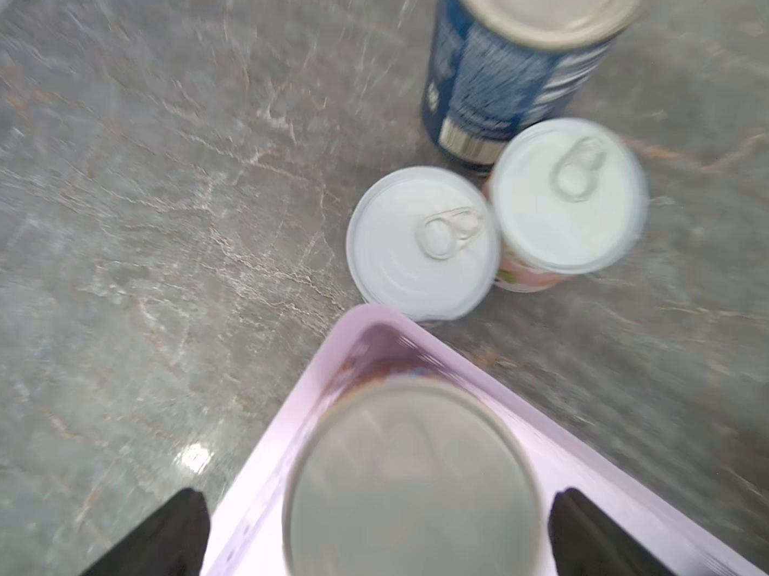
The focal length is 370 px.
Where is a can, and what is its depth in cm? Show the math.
Position in the image: (566, 187)
Endpoints: (558, 118), (575, 274)
Size in pixels = √((575 − 558)² + (274 − 118)²) = 157 px
True size ≈ 7.1 cm
Distance = focal length × true size ÷ size in pixels = 370 × 7.1 ÷ 157 = 16.7 cm
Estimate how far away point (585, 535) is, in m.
0.081
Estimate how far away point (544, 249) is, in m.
0.173
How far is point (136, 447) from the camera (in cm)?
22.6
